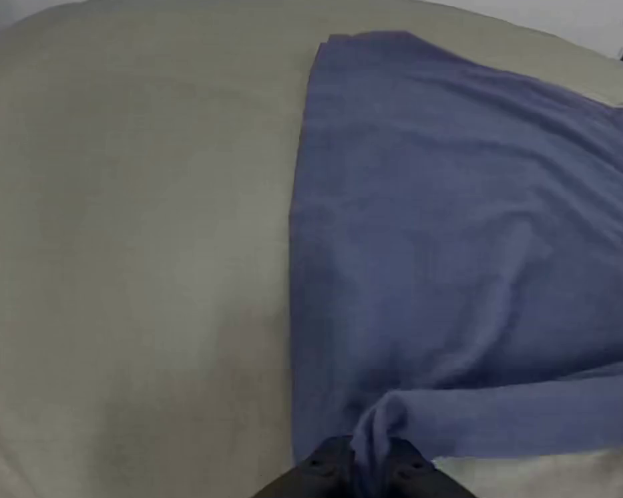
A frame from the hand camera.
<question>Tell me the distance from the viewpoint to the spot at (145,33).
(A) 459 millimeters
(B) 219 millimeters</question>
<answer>(A) 459 millimeters</answer>
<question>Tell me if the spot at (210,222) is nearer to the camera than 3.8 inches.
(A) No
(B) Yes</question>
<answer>(A) No</answer>
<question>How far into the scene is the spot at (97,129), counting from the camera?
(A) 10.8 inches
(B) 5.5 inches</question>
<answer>(A) 10.8 inches</answer>
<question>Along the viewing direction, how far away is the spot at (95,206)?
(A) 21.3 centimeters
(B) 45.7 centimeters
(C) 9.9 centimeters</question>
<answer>(A) 21.3 centimeters</answer>
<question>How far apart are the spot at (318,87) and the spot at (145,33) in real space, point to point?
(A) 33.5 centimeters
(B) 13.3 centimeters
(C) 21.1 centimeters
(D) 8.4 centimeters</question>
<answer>(A) 33.5 centimeters</answer>
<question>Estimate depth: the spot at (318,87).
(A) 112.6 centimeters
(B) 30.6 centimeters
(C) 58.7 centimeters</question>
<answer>(B) 30.6 centimeters</answer>
